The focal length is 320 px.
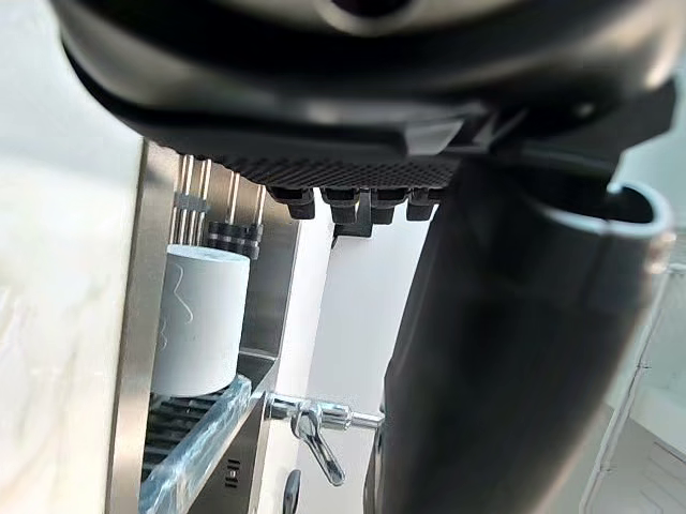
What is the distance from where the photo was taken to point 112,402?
0.482 feet

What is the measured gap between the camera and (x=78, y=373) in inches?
4.89

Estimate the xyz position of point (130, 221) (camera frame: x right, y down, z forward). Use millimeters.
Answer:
(-101, -23, 140)

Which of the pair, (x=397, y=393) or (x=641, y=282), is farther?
(x=397, y=393)

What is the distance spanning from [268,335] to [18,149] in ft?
1.410

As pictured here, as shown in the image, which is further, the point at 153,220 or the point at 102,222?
the point at 153,220

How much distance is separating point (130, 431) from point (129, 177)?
12.5cm

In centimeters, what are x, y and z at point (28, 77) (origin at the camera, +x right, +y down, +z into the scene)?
(-9.5, -5.6, 8.7)

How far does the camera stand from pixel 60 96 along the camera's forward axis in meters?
0.098

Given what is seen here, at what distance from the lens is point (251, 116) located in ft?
0.149

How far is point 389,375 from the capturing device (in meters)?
0.073

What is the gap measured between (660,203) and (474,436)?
0.141ft

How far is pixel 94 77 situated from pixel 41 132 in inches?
3.10

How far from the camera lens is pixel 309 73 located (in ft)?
0.132

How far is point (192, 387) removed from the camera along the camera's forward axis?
259 millimetres

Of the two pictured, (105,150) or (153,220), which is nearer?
(105,150)

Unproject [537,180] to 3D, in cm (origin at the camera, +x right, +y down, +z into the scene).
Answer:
(2.5, -1.3, 4.5)

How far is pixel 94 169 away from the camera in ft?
0.384

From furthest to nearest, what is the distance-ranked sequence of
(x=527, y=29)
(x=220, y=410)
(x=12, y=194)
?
(x=220, y=410)
(x=12, y=194)
(x=527, y=29)

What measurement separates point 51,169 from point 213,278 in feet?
0.553

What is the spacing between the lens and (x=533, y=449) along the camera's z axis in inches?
2.00

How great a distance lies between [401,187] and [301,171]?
0.033 m

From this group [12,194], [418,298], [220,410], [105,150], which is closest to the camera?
[418,298]
